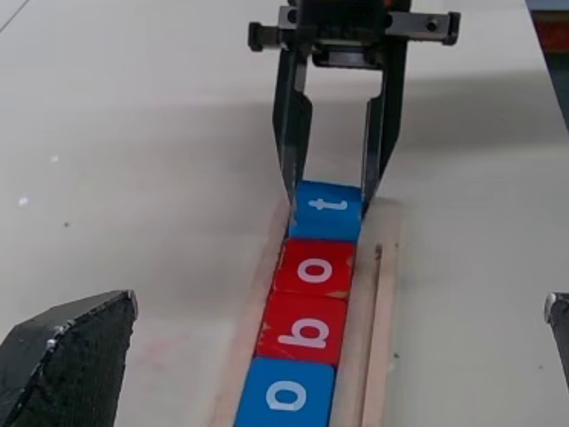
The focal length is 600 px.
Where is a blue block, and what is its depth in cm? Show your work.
Pixel: (285, 401)
Opposite edges: (243, 392), (331, 405)
Size in the image = √((331 − 243)² + (405 − 392)²) = 89 px
Real size ≈ 3.1 cm
Distance = focal length × real size / size in the image = 600 × 3.1 / 89 = 20.9 cm
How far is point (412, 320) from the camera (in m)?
0.24
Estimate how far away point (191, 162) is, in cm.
31.1
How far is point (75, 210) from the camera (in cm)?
29.0
